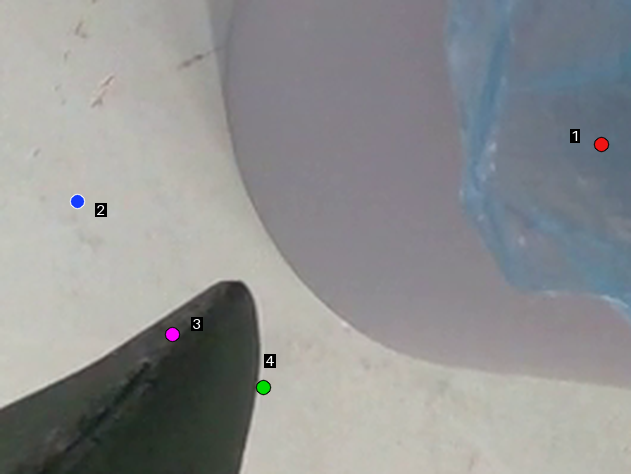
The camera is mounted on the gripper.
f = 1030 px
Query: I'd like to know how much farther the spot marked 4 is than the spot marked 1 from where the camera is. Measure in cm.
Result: 18.1 centimetres
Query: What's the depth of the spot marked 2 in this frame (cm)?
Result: 31.1 centimetres
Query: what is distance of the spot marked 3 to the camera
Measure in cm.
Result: 12.8 centimetres
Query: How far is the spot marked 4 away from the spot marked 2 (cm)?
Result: 7.9 centimetres
